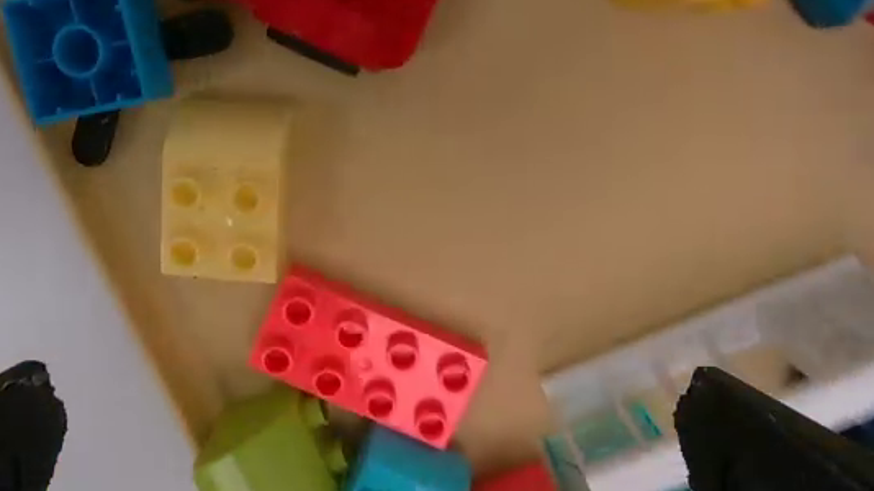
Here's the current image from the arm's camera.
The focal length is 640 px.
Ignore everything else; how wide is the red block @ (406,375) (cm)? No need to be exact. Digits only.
3
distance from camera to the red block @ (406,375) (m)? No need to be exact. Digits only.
0.18
